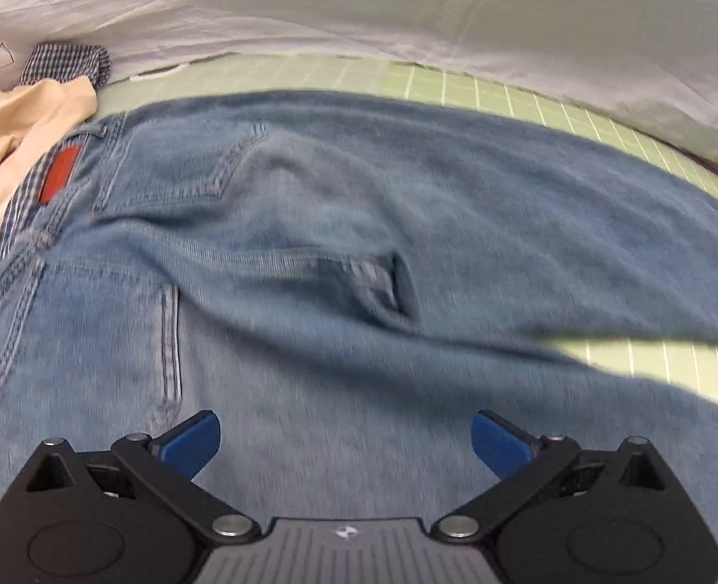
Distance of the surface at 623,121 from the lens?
38.1 centimetres
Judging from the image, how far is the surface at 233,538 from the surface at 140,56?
60.2 centimetres
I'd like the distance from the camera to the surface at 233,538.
5.3 centimetres
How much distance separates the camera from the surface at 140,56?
41.1 centimetres
